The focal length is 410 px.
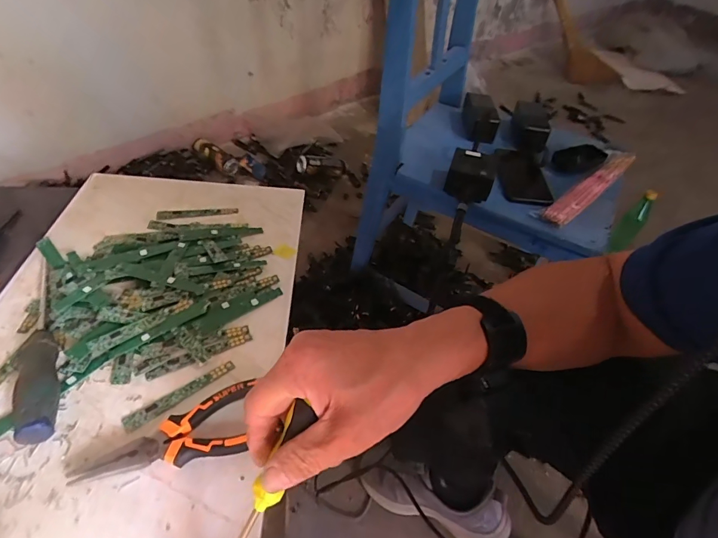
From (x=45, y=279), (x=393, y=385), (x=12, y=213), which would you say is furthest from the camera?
(x=12, y=213)

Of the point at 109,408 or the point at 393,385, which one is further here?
the point at 109,408

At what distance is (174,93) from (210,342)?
945 millimetres

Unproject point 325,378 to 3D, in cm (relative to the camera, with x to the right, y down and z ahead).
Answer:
(-1.9, 6.1, 22.9)

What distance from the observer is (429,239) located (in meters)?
1.089

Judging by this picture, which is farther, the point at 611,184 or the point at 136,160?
the point at 136,160

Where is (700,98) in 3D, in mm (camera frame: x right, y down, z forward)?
(1092, -547, 1310)

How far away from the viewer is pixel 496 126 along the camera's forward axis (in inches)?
27.67

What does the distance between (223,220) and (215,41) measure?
0.783 meters

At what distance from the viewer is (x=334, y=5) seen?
1070mm

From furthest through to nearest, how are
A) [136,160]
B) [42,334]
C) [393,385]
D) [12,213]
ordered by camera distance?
[136,160]
[12,213]
[42,334]
[393,385]

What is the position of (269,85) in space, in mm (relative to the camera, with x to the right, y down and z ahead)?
(-267, -546, 1218)

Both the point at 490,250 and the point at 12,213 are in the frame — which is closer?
the point at 12,213

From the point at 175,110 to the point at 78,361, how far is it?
3.135ft

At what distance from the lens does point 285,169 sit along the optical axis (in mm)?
1216

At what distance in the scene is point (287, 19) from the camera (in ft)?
3.598

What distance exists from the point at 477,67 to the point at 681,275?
3.753ft

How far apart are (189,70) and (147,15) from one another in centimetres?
14.8

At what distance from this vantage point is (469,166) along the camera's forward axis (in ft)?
2.048

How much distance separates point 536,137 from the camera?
700 mm

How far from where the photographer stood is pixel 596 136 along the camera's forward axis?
4.265 feet

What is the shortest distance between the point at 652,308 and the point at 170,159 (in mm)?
1221

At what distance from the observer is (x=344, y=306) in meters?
0.841
